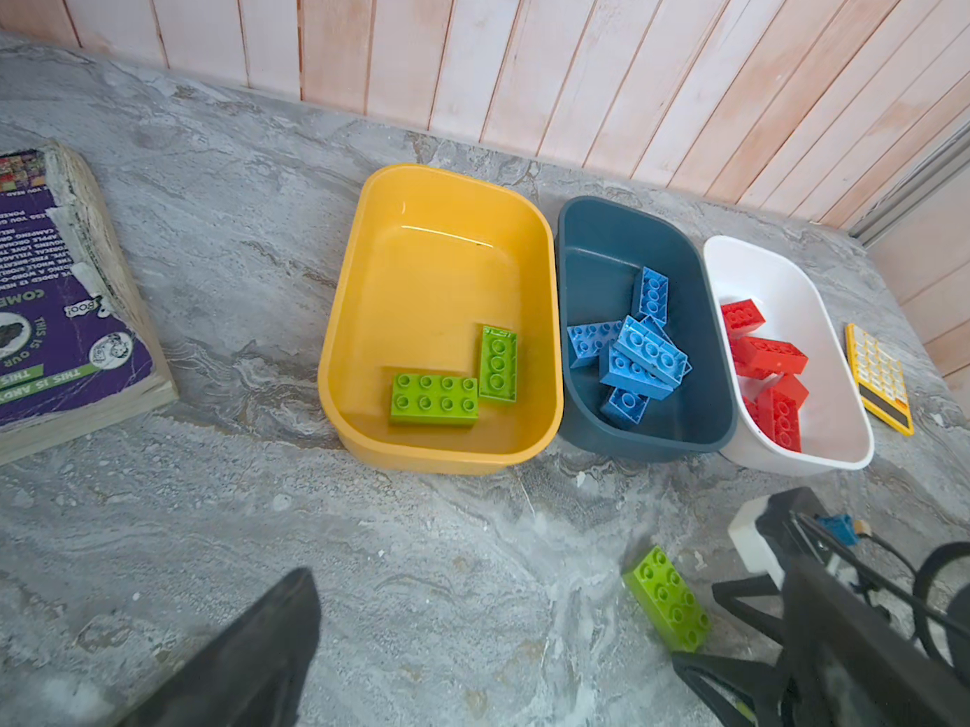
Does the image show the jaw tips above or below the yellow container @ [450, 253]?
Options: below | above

below

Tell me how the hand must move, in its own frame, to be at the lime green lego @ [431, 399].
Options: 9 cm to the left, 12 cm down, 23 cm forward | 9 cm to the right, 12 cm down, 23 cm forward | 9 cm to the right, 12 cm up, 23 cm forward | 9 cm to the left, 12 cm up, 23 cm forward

9 cm to the left, 12 cm down, 23 cm forward

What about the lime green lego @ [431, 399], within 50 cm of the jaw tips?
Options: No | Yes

Yes

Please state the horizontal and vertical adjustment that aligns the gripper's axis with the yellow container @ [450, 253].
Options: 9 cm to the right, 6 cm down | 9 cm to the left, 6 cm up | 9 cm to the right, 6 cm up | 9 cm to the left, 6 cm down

9 cm to the left, 6 cm down

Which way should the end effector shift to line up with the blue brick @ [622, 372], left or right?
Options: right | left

right

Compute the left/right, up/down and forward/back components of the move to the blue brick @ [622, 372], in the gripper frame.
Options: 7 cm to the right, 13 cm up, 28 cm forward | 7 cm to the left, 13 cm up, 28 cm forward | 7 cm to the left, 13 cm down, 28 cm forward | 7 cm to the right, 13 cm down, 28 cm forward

7 cm to the right, 13 cm down, 28 cm forward

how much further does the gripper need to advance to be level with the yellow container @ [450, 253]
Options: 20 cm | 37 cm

37 cm

